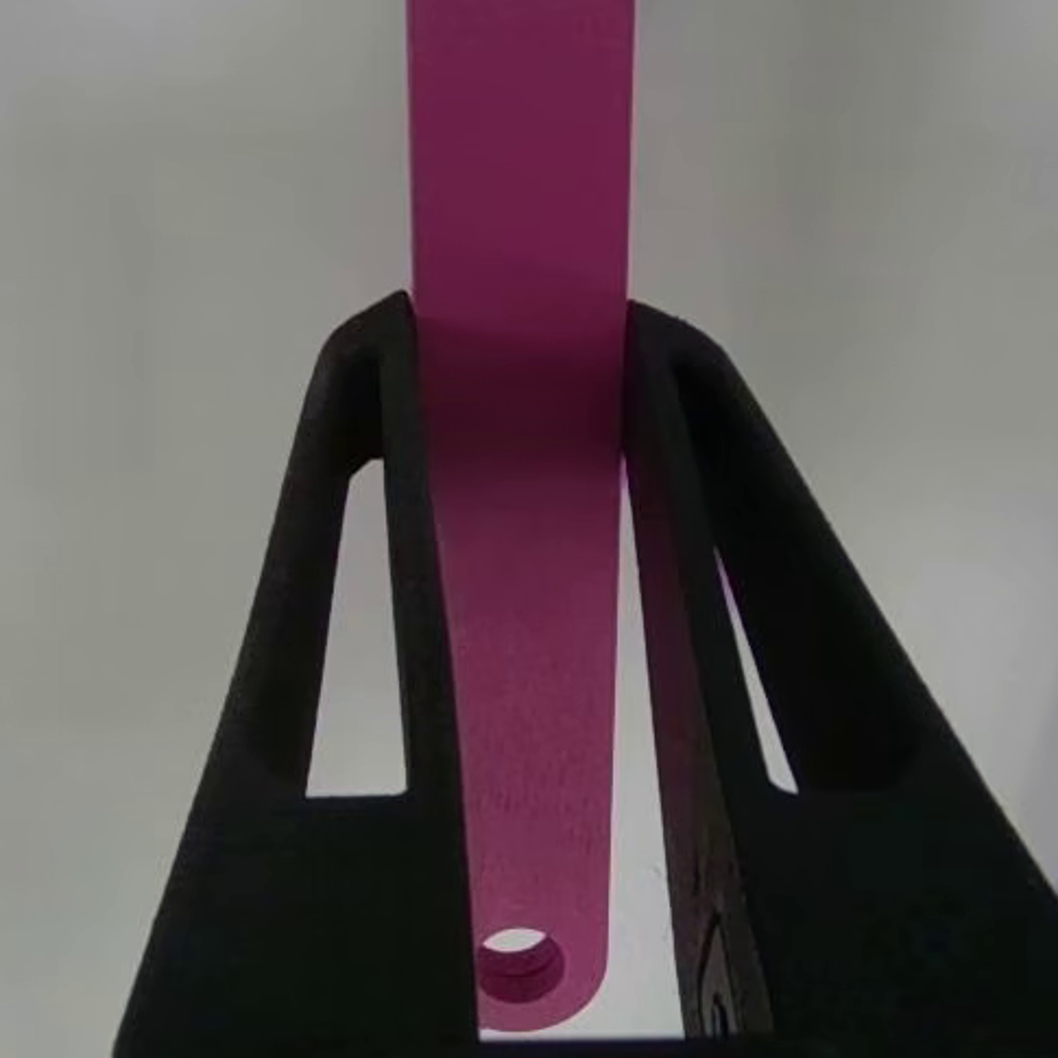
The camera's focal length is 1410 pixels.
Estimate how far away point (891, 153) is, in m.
0.194
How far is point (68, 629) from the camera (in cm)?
19.9
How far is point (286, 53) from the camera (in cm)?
18.9
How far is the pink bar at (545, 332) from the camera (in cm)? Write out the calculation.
Actual span ≈ 1.8 cm
Opposite edges: (417, 332), (624, 332)
Apparent span = 624 − 417 = 207 px
Depth = focal length × actual span / apparent span = 1410 × 1.8 / 207 = 12.3 cm
